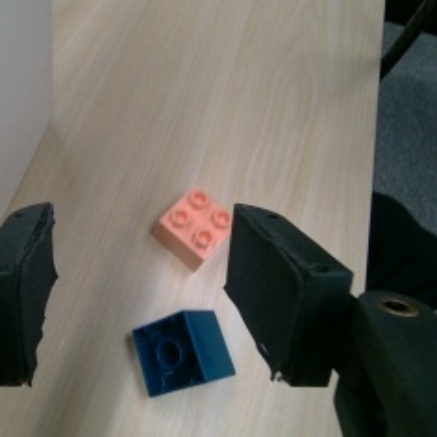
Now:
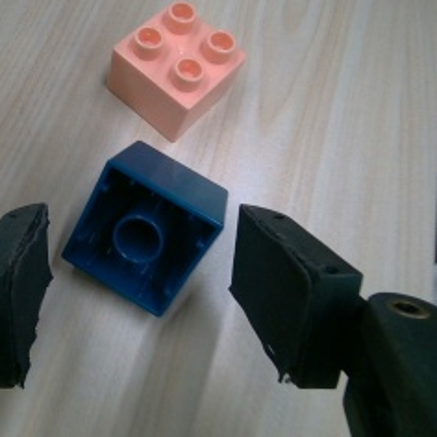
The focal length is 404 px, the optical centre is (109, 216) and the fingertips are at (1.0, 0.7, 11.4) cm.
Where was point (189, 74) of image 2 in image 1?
[204, 238]
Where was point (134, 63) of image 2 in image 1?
[171, 230]
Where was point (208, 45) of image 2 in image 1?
[215, 219]
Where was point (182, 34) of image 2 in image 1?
[199, 210]
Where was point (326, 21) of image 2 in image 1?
[292, 182]
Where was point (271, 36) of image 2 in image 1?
[255, 194]
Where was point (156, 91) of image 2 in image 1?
[185, 247]
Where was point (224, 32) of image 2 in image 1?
[225, 212]
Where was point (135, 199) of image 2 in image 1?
[169, 329]
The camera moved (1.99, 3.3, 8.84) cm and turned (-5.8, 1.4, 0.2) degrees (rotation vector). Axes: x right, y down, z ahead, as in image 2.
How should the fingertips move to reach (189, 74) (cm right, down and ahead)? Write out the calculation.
Same point in image 1: (204, 238)
Lens distortion: small
Corrected for the turn = (204, 238) rotated by (5.8, -1.4, -0.2) degrees = (194, 197)
Parallax in y = 197 - 74 = 123 px
Pixels from centre = 197 - 216 = -19 px
Depth = (focal length × move down - pixels from centre × move ahead) / parallax = (404 × 3.3 - (-19) × 8.84) / 123 = (1333.2 - (-167.96)) / 123 = 1501.16 / 123 = 12.2 cm
Right of the camera = (x - centre x) × depth / focal length = (189 - 109) × 12.2 / 404 = 2.4 cm
Down from the camera = (y - centre y) × depth / focal length = (74 - 216) × 12.2 / 404 = -4.3 cm
Offset = (right, down, depth) - fingertips = (2.4, -4.3, 12.2) - (1.0, 0.7, 11.4) = (1.4, -5.0, 0.8) cm
Would the fingertips close on that exact spot? no
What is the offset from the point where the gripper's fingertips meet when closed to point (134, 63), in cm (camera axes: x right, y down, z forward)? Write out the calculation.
Same point in image 1: (171, 230)
Lens distortion: small
Corrected for the turn = (171, 230) rotated by (5.8, -1.4, -0.2) degrees = (161, 189)
Parallax in y = 189 - 63 = 126 px
Pixels from centre = 189 - 216 = -27 px
Depth = (focal length × move down - pixels from centre × move ahead) / parallax = (404 × 3.3 - (-27) × 8.84) / 126 = (1333.2 - (-238.68)) / 126 = 1571.88 / 126 = 12.5 cm
Right of the camera = (x - centre x) × depth / focal length = (134 - 109) × 12.5 / 404 = 0.8 cm
Down from the camera = (y - centre y) × depth / focal length = (63 - 216) × 12.5 / 404 = -4.7 cm
Offset = (right, down, depth) - fingertips = (0.8, -4.7, 12.5) - (1.0, 0.7, 11.4) = (-0.2, -5.4, 1.1) cm
Would the fingertips close on that exact spot? no
